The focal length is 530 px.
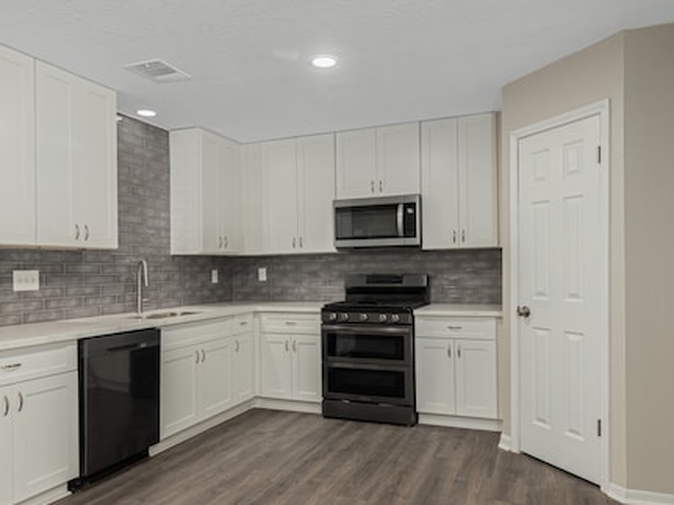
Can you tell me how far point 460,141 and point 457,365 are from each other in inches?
70.3

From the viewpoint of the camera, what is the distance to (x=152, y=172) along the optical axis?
14.3 feet

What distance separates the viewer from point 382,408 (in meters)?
4.15

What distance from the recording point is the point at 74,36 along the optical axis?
274cm

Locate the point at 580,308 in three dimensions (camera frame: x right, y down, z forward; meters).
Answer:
(1.39, 0.32, 3.05)

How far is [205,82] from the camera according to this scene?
3432 mm

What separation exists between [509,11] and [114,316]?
10.2ft

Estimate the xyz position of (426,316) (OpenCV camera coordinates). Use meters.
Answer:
(0.69, 0.50, 4.10)

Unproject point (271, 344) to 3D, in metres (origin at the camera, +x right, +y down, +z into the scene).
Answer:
(-0.58, 0.81, 4.62)

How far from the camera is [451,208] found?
4.41 m

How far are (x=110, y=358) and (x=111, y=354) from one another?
28mm

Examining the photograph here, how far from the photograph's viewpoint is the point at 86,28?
2.66 meters

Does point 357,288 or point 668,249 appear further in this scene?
point 357,288

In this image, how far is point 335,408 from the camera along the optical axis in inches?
169

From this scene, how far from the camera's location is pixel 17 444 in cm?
251

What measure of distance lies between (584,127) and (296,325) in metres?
2.65

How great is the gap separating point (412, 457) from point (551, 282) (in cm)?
141

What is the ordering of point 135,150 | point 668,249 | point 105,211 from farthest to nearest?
1. point 135,150
2. point 105,211
3. point 668,249

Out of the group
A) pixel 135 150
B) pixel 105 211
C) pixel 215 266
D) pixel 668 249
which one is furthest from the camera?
pixel 215 266

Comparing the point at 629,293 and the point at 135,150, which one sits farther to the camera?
the point at 135,150

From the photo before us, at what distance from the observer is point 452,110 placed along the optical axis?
4205 millimetres

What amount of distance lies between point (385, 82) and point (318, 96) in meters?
0.51
